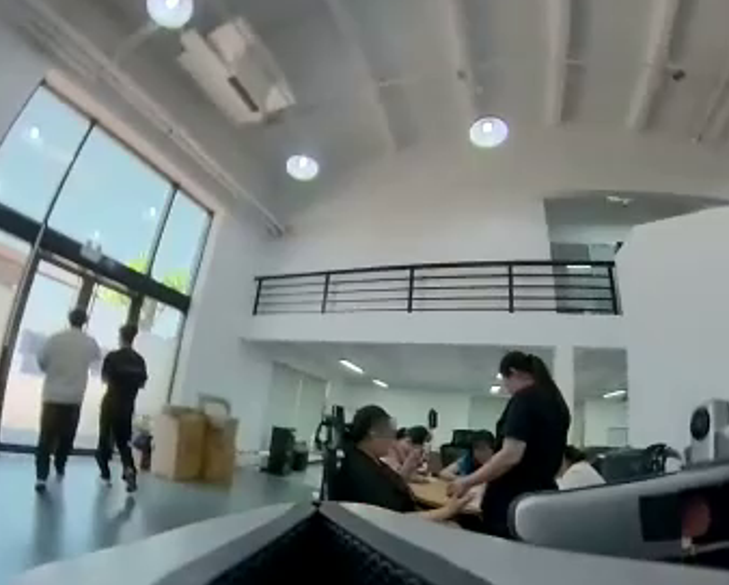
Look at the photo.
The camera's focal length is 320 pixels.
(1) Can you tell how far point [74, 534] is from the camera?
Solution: ~1.27 metres.
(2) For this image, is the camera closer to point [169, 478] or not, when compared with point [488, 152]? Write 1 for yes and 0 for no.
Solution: 1
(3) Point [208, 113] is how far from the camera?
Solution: ~4.82 metres.
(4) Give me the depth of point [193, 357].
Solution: ~4.67 metres.
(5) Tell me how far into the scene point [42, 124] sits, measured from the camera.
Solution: ~2.69 metres.
